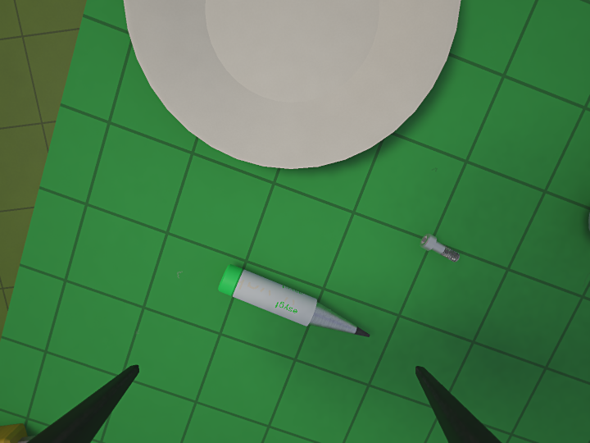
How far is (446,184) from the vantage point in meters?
0.215

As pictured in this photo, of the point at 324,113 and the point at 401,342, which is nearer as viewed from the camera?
the point at 324,113

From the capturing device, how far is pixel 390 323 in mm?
228

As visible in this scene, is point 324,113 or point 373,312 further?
point 373,312

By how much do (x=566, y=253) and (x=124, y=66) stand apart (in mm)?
276

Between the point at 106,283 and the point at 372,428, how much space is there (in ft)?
0.625

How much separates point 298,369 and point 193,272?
89 millimetres

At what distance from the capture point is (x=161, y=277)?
22.5cm

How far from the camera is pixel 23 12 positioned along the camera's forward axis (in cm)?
20.3

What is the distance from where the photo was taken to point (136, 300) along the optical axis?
227mm

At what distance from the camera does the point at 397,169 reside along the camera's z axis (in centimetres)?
21.3

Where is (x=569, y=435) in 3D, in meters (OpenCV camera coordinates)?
(0.177, 0.137, 0.240)

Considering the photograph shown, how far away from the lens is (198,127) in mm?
191

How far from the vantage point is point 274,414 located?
9.41 inches

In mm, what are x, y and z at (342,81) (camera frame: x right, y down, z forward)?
(26, -76, 202)

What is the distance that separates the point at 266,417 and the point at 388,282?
11.7 centimetres

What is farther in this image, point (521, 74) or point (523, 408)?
point (523, 408)
